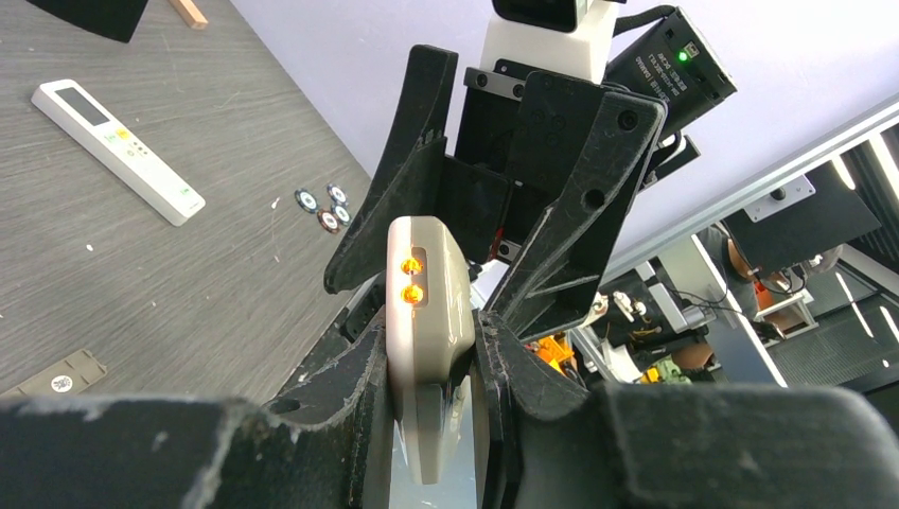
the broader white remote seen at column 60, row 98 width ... 1.5 in
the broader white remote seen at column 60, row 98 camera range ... 15.0 in
